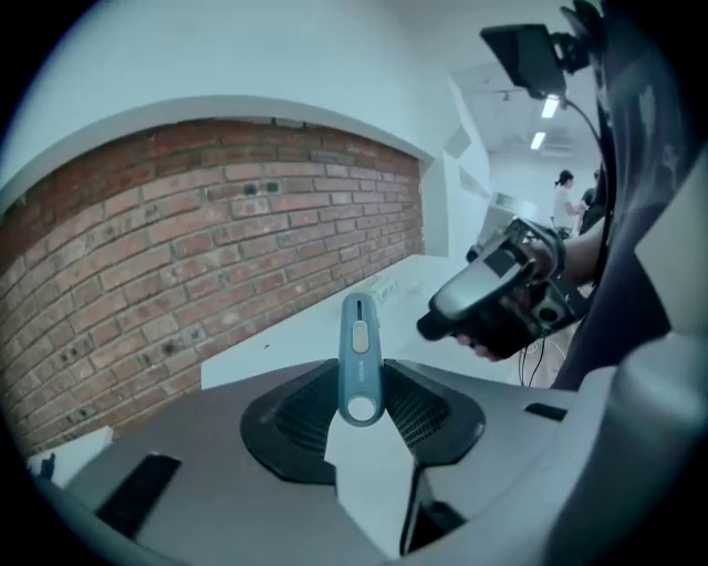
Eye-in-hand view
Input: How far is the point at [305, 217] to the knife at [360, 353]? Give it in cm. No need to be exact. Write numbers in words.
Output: Fifty-six centimetres
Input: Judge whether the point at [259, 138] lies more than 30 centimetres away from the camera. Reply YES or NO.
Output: YES
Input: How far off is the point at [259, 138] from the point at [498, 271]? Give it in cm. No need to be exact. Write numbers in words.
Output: Sixty-six centimetres
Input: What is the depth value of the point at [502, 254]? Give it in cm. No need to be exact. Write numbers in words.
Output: Ten centimetres
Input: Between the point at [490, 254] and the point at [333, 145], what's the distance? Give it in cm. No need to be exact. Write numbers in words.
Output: Seventy-three centimetres
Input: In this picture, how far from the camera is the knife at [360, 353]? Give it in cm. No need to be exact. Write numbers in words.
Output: Ten centimetres
